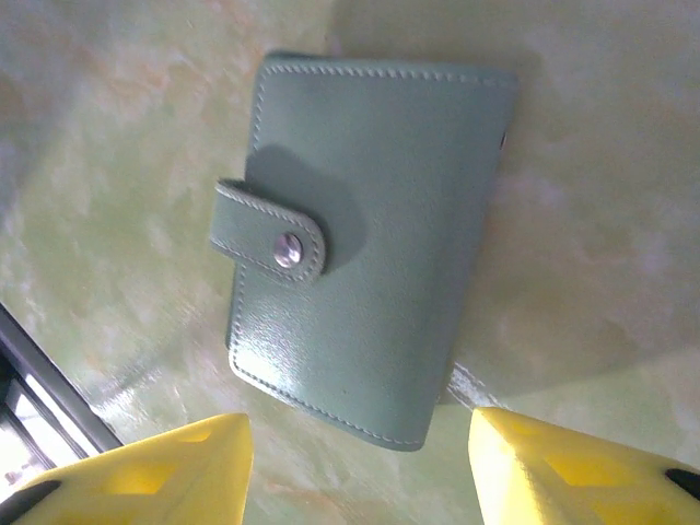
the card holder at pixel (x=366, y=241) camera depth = 12 cm
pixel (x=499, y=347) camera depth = 12 cm
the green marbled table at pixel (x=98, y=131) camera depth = 18 cm
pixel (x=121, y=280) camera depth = 19 cm
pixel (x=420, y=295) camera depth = 11 cm
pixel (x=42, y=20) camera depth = 18 cm
